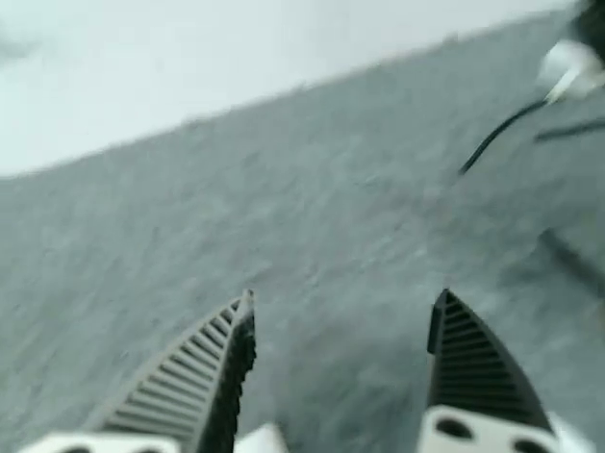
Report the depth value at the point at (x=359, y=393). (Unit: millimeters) Approximately 218 millimeters.
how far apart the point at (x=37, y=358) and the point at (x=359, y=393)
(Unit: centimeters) Approximately 18.1 centimeters.
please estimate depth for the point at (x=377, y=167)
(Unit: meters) Approximately 0.334 meters.
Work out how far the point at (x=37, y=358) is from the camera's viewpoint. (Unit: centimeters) Approximately 24.6 centimeters.
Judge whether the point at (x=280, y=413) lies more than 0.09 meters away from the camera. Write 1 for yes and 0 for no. 1
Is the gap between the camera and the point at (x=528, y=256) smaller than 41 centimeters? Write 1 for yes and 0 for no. 1
